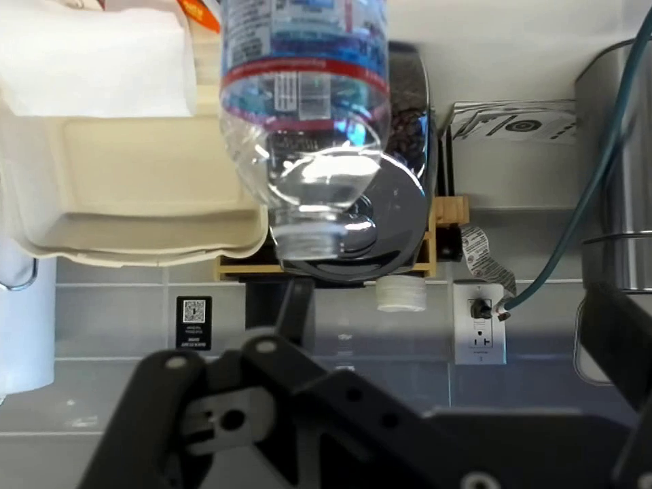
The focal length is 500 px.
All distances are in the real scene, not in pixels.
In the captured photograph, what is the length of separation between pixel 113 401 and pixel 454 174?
1.850 feet

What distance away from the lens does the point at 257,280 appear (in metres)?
0.591

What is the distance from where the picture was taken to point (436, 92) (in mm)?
520

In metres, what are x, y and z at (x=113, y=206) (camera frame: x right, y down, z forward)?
(-0.195, -0.035, 0.472)

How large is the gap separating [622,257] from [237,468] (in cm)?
54.9

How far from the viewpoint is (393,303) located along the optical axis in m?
0.602

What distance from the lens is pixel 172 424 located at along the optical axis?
91 mm

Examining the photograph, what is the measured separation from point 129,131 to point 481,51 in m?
0.318

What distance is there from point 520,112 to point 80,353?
0.660 m

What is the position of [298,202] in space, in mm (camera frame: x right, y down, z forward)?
(-9, -15, 173)

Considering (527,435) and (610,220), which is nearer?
(527,435)

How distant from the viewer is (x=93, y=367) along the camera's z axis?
2.334ft

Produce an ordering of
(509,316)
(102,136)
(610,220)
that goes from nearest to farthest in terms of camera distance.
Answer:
1. (610,220)
2. (102,136)
3. (509,316)

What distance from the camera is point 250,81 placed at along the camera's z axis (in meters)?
0.162

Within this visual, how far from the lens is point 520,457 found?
8.3 centimetres

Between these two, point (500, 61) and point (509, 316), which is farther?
point (509, 316)

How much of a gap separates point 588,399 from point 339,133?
64.4 cm

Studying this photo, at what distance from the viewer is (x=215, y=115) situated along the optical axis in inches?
17.15

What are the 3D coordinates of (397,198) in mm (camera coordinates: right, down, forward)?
(56, -36, 384)

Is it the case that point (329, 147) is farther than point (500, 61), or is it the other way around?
point (500, 61)

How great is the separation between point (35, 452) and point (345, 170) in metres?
0.742

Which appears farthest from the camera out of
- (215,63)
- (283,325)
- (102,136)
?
(102,136)

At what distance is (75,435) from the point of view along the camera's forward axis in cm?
70.7
